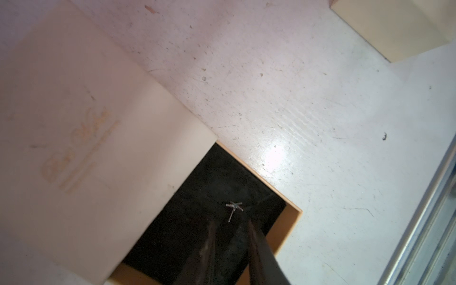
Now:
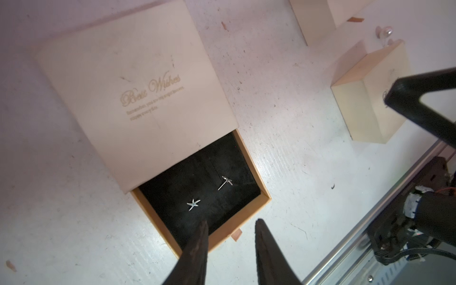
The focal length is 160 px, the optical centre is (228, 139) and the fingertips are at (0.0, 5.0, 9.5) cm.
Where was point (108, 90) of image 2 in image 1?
[22, 172]
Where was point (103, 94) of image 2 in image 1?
[19, 180]
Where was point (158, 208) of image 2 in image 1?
[158, 276]
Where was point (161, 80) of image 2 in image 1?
[85, 125]
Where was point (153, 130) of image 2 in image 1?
[104, 194]
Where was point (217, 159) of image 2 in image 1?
[211, 187]
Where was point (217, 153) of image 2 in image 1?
[208, 179]
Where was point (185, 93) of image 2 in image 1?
[125, 127]
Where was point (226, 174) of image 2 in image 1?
[231, 198]
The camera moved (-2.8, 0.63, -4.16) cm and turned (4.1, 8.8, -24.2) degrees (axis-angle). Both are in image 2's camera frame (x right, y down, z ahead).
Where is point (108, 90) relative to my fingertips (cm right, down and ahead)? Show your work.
Same point in image 1: (22, 172)
Lens distortion: small
With the camera's turn undone = (22, 172) rotated by (-4.1, -8.8, 24.2) degrees = (-56, 77)
Parallax in x = -56 - 108 = -164 px
Pixels from centre = -56 - 228 = -284 px
Depth = (focal length * move right - pixels from centre * move ahead) / parallax = (160 * (-2.8) - (-284) * (-4.16)) / (-164) = (-448 - 1181.44) / (-164) = -1629.44 / (-164) = 9.9 cm
Right of the camera ~ -7.5 cm
Down from the camera ~ -2.9 cm
Offset = (right, down, depth) - fingertips = (-7.5, -2.9, 9.9) - (0.0, 5.0, 9.5) = (-7.5, -7.9, 0.4) cm
Is that point where the fingertips would close? no
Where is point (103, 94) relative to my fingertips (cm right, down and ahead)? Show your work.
Same point in image 1: (19, 180)
Lens distortion: small
With the camera's turn undone = (19, 180) rotated by (-4.1, -8.8, 24.2) degrees = (-66, 84)
Parallax in x = -66 - 103 = -169 px
Pixels from centre = -66 - 228 = -294 px
Depth = (focal length * move right - pixels from centre * move ahead) / parallax = (160 * (-2.8) - (-294) * (-4.16)) / (-169) = (-448 - 1223.04) / (-169) = -1671.04 / (-169) = 9.9 cm
Right of the camera ~ -7.8 cm
Down from the camera ~ -2.6 cm
Offset = (right, down, depth) - fingertips = (-7.8, -2.6, 9.9) - (0.0, 5.0, 9.5) = (-7.8, -7.6, 0.4) cm
Is that point where the fingertips would close? no
